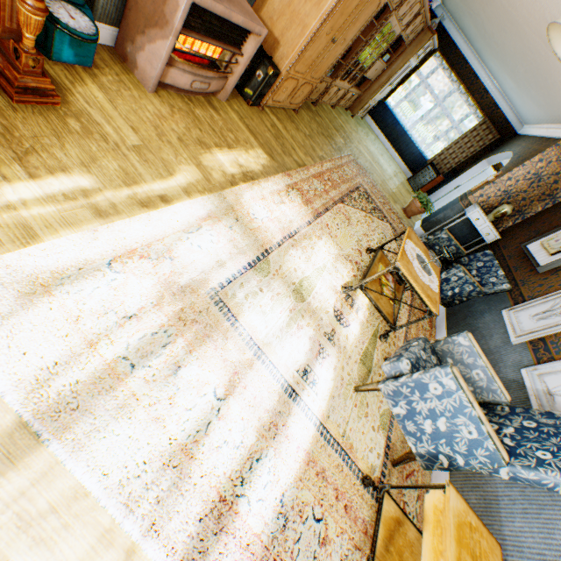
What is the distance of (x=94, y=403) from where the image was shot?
1.28 meters

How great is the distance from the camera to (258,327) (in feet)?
7.02

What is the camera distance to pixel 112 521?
1.17 m

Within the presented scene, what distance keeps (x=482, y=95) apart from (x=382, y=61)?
3.78m

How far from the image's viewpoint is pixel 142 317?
1.60 metres

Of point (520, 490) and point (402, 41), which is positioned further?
point (402, 41)

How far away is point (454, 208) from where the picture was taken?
6.48 metres

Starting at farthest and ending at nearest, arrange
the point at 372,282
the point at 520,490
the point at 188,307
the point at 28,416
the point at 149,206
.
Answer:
the point at 372,282
the point at 520,490
the point at 149,206
the point at 188,307
the point at 28,416

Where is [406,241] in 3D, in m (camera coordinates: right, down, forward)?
(1.48, -0.46, 3.31)

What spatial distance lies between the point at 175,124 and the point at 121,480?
9.26 feet

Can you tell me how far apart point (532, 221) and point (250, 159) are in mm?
5944

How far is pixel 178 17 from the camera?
223 cm

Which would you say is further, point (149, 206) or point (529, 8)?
point (529, 8)

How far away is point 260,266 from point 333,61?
411 centimetres

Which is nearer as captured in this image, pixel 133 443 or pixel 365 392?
pixel 133 443

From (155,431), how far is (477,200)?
7.38 meters

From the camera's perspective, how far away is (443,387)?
197 cm

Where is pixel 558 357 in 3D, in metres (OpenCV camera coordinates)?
(2.90, 0.80, 2.93)

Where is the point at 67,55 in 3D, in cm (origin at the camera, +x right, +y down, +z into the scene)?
(-160, -170, 212)

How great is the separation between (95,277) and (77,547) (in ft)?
3.84

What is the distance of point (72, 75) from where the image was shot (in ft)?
7.03

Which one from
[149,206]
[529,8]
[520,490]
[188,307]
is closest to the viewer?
[188,307]

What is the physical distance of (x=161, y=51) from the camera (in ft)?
7.93
